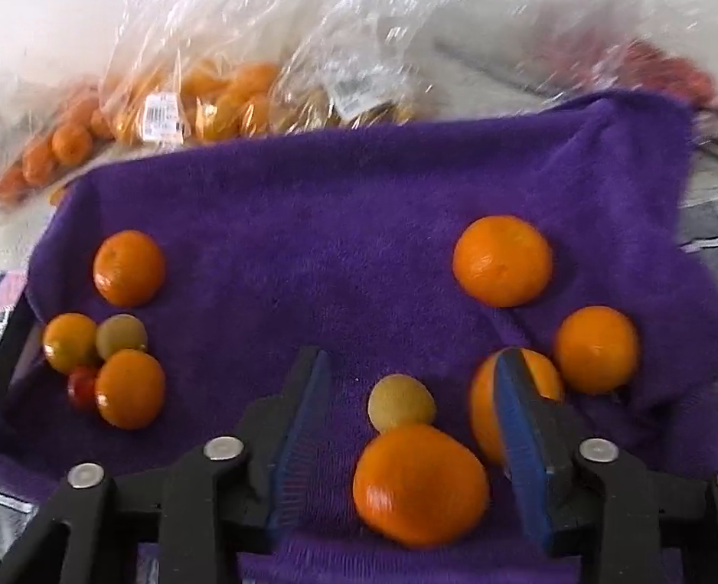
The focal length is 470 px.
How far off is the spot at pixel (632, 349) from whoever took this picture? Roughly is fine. 15 centimeters
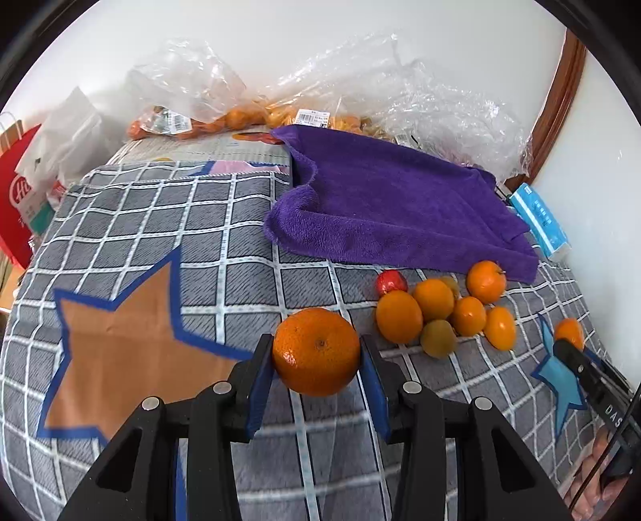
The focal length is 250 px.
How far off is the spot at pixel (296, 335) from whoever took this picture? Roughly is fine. 10 centimeters
